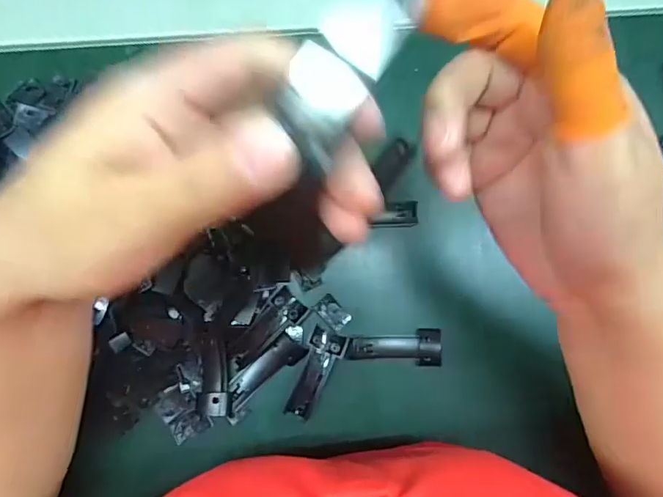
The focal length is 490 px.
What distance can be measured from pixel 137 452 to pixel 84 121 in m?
0.254

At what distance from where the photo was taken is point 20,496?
0.246 m

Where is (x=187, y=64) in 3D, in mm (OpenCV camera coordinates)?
(-41, -52, 140)

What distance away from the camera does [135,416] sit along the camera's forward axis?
0.322 m

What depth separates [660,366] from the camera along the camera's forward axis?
210 millimetres

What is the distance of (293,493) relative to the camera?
220 millimetres

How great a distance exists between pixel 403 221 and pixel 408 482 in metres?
0.168

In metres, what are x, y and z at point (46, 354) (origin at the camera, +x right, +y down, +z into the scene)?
(-0.124, 0.046, 0.215)

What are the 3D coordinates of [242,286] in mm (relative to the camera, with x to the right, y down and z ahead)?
(-59, 25, 325)

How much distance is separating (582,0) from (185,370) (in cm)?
28.8

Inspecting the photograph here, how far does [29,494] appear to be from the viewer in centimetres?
25.2

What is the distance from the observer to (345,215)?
15.6 centimetres

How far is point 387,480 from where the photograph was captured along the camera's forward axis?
227 millimetres

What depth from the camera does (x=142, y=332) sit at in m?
0.318

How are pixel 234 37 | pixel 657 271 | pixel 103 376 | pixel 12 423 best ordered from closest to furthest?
pixel 234 37, pixel 657 271, pixel 12 423, pixel 103 376

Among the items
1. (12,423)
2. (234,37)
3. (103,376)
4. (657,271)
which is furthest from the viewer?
(103,376)

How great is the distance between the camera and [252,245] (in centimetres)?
32.6

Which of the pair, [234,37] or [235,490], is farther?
[235,490]

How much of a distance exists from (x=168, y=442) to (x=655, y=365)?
0.282 metres

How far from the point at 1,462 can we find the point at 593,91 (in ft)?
0.933

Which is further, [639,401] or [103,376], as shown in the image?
[103,376]

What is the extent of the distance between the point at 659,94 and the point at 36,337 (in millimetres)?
422
